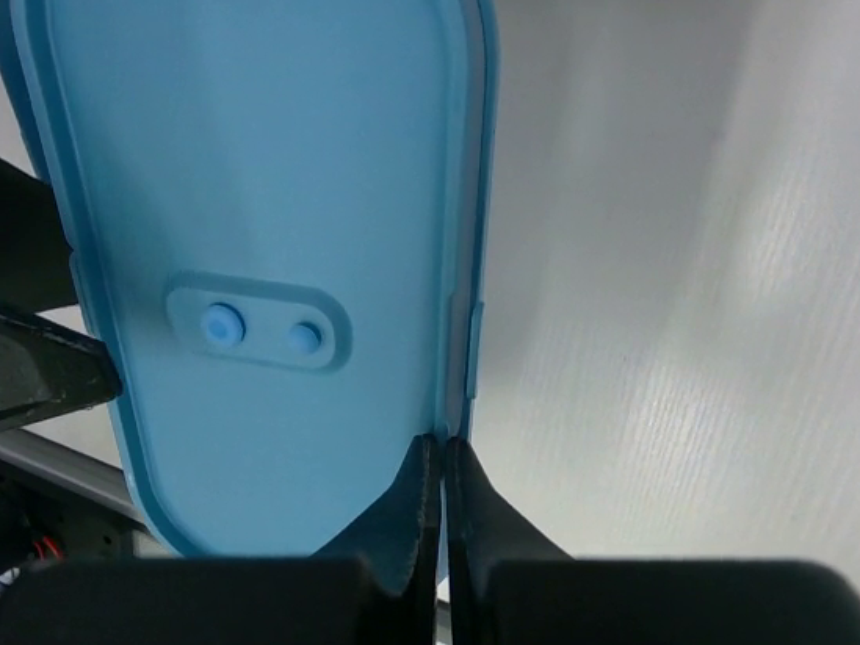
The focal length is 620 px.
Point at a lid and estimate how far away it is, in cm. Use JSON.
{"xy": [265, 155], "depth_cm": 12.8}
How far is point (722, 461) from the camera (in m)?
0.235
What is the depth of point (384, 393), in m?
0.148
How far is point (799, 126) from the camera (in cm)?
19.3
